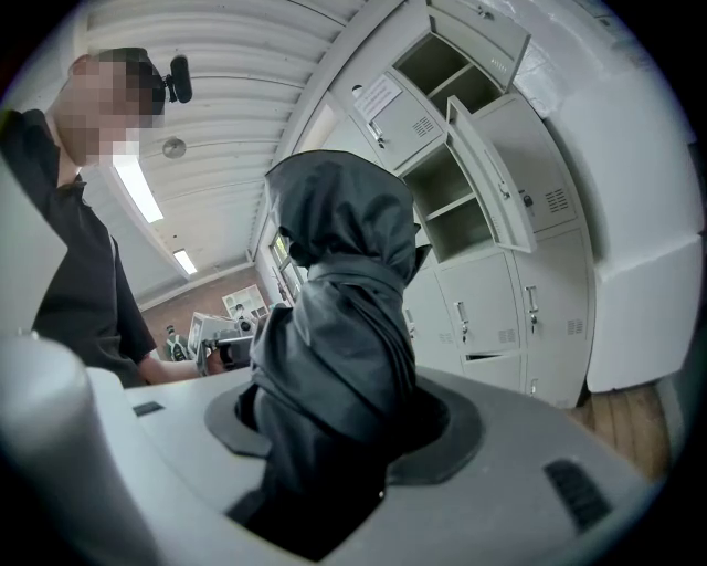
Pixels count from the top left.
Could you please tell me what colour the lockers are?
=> The lockers are light grey.
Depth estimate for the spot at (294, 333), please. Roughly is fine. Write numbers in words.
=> Eighty-one millimetres
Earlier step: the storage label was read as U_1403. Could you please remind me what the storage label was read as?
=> The storage label was read as U_1403.
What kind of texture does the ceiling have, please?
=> Ridged, with long parallel lines
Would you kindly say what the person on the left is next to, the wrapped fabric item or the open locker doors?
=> The person is next to the wrapped fabric item.
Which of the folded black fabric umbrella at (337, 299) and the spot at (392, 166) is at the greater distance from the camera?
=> The spot at (392, 166)
